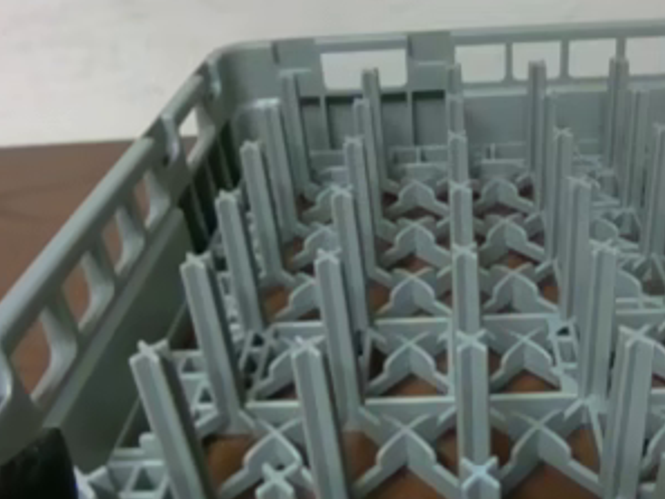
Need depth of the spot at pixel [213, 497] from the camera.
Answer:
Maybe 0.29 m.
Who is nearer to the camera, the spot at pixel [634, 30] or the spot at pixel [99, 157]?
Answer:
Looks like the spot at pixel [634, 30].
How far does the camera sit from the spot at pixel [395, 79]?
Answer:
The depth is 0.52 m.
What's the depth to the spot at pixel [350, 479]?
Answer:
It's about 0.30 m away.
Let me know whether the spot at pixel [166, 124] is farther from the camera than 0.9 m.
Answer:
No.
